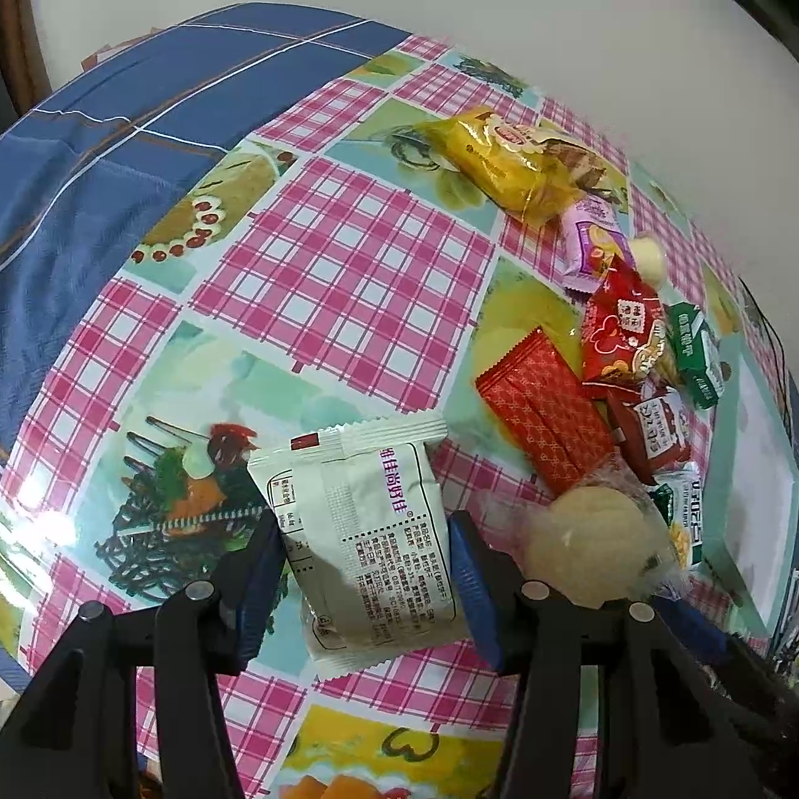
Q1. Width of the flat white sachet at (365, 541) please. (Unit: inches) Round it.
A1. 2in

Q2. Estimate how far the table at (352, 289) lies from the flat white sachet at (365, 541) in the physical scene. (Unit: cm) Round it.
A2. 11cm

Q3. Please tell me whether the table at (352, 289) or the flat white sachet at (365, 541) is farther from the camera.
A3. the table

